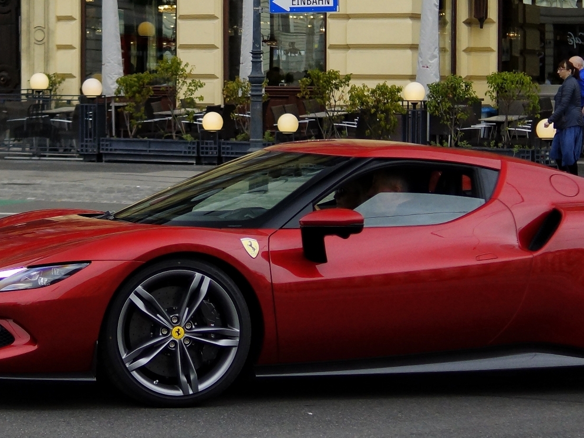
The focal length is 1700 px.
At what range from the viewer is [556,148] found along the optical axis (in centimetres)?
2093

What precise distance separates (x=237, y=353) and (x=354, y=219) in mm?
785

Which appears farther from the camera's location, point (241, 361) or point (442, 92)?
point (442, 92)

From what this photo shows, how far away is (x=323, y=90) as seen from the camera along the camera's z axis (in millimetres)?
25893

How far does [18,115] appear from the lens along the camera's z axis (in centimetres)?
2717

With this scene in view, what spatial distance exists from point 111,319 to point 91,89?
19012 millimetres

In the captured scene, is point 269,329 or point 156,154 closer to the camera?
point 269,329

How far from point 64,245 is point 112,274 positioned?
0.98ft

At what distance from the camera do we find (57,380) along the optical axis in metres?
7.37

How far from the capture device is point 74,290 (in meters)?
7.26

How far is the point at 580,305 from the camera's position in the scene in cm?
787

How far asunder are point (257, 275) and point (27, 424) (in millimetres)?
1202

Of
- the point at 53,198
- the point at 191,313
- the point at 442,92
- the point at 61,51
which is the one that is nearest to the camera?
the point at 191,313

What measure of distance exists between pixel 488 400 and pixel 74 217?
219cm

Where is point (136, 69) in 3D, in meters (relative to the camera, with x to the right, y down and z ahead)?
(-2.64, -2.53, 28.71)

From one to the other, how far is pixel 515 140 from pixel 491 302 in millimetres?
17160

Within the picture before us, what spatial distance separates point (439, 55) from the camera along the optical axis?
28.4 m

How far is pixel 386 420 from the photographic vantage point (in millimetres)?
7379

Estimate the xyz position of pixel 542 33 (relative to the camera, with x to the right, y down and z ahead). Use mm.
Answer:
(4384, -3253, 29911)

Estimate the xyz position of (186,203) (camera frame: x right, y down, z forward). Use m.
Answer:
(-0.50, -0.07, 8.07)

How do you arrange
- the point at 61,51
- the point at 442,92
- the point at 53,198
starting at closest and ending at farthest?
the point at 53,198 < the point at 442,92 < the point at 61,51

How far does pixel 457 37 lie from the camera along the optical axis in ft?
98.4

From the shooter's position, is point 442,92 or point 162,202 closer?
point 162,202
